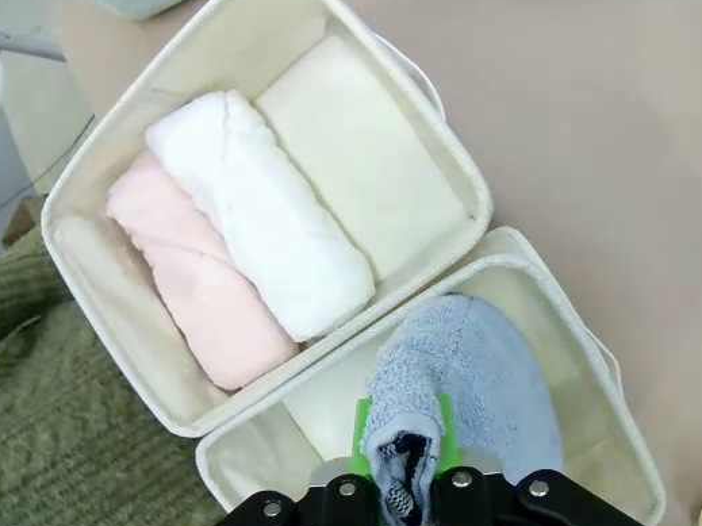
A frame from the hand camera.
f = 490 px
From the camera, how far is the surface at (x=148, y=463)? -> 39.5 cm
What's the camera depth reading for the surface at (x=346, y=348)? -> 28.7 cm
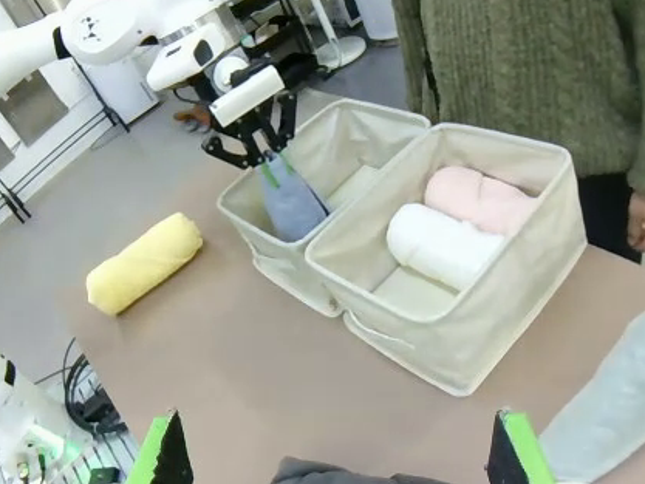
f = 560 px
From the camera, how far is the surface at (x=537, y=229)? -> 57.0 cm
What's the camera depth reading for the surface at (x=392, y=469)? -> 57.2 cm
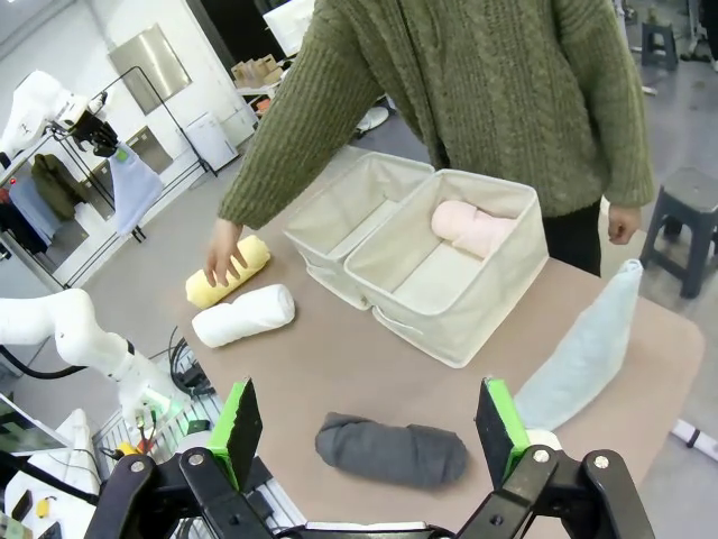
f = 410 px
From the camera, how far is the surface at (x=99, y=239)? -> 383.4 cm
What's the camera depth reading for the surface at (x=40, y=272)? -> 332.7 cm
